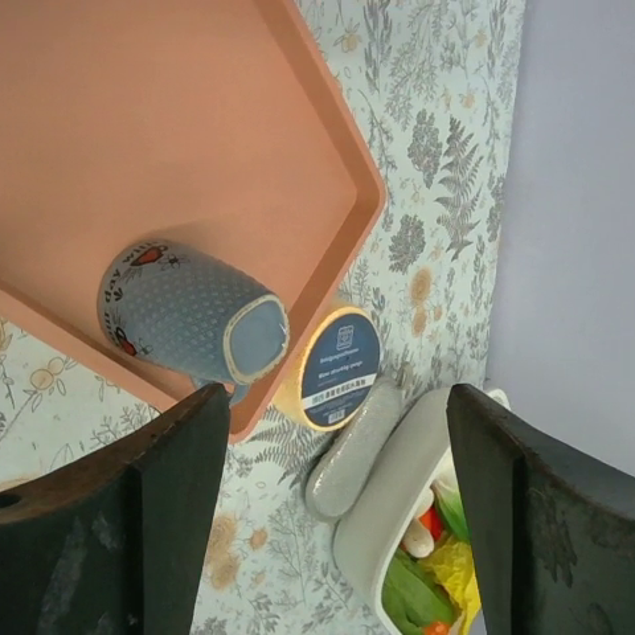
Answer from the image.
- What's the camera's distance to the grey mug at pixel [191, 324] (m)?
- 0.266 m.
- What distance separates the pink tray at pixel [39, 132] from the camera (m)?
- 0.263 m.
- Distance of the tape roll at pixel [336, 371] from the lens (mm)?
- 455 mm.
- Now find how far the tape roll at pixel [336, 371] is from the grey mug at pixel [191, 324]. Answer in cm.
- 20.4 cm.
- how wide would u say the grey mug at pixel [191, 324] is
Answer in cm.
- 6.2 cm.
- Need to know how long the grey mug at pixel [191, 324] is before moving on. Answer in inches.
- 4.1 in.
